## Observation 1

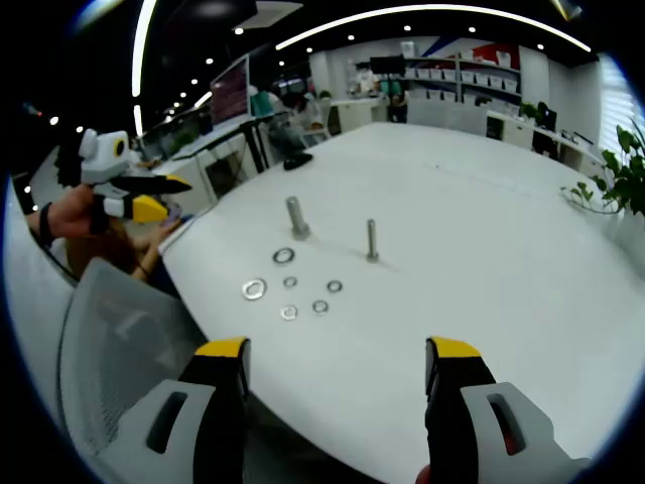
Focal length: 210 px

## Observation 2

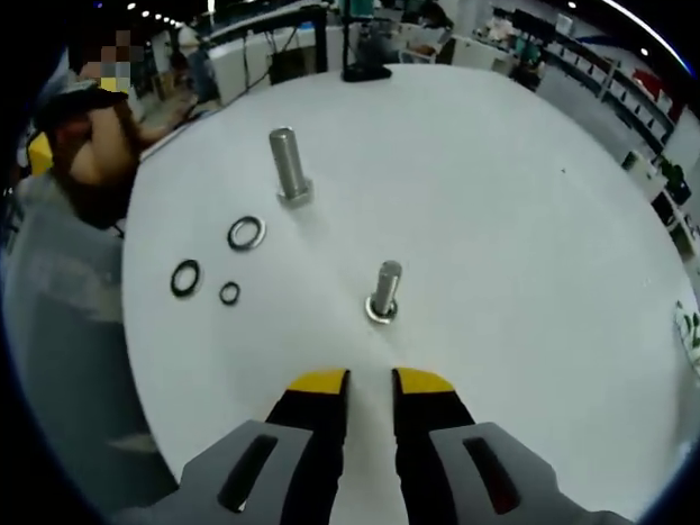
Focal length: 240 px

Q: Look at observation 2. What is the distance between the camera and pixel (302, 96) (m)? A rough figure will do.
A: roughly 0.34 meters
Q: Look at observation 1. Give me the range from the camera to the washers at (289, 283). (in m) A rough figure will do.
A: roughly 0.27 meters
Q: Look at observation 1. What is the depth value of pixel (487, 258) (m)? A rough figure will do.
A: roughly 0.24 meters
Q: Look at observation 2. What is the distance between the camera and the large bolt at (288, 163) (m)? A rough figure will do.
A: roughly 0.16 meters
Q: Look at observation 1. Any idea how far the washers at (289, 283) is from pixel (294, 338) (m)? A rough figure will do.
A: roughly 0.08 meters
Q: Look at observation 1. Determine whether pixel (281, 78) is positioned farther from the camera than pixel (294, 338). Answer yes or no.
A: yes
